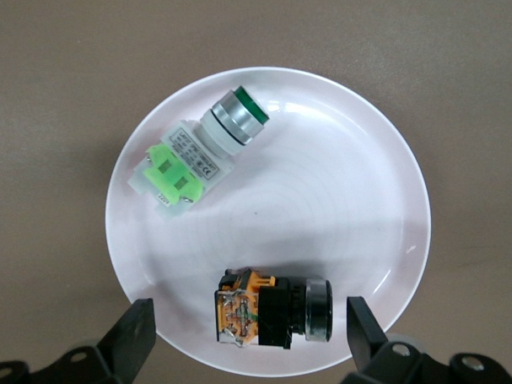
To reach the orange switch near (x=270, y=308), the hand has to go right.
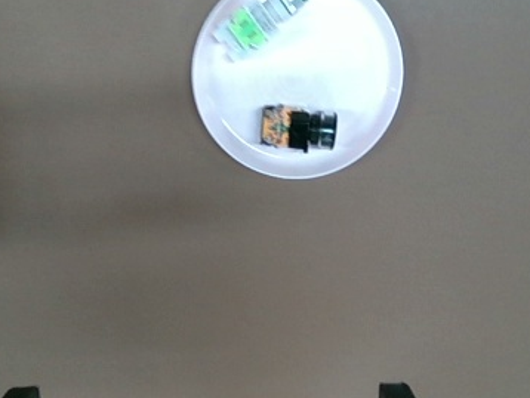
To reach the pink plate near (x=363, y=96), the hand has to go right.
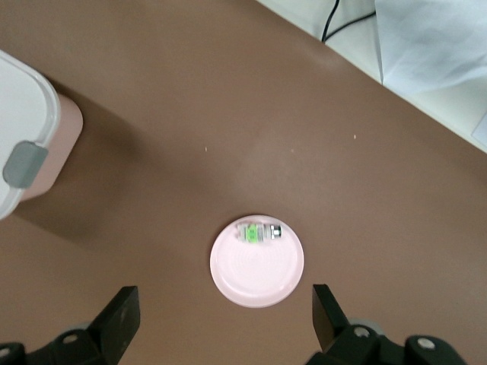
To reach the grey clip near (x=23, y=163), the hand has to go left.
